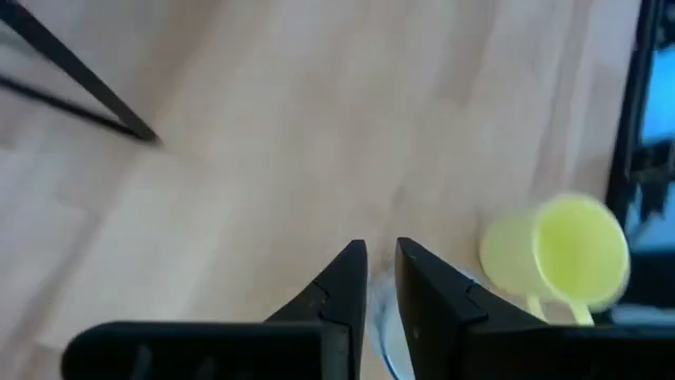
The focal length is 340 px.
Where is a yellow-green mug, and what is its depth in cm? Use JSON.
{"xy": [554, 247], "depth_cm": 32.0}
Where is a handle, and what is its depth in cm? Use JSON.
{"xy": [580, 309], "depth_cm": 26.0}
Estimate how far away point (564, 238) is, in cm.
30.8
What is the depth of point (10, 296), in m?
0.27
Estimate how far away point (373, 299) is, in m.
0.32
